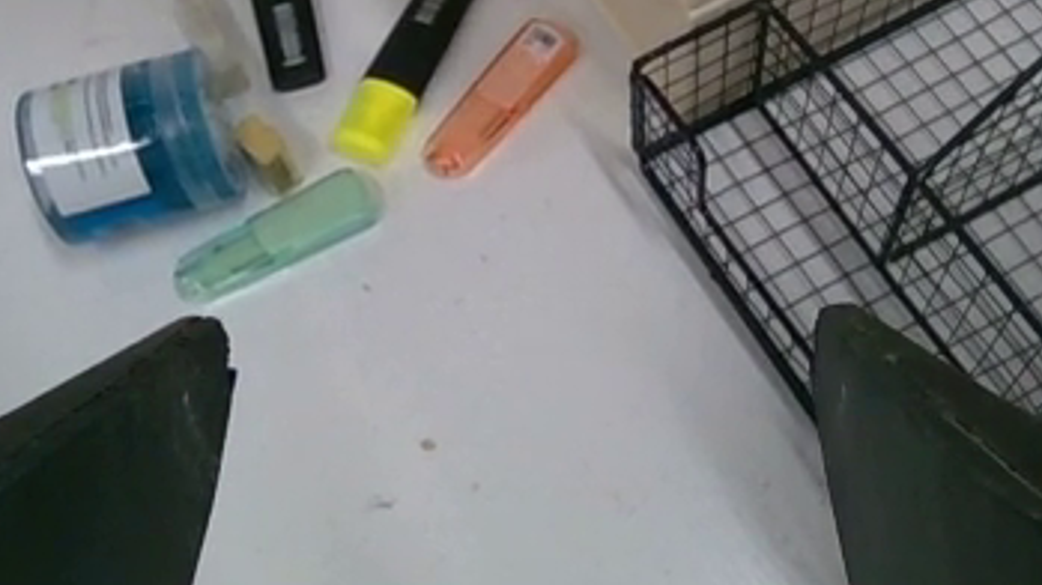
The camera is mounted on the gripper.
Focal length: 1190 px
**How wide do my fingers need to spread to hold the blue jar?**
approximately 7.4cm

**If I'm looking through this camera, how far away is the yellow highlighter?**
approximately 50.2cm

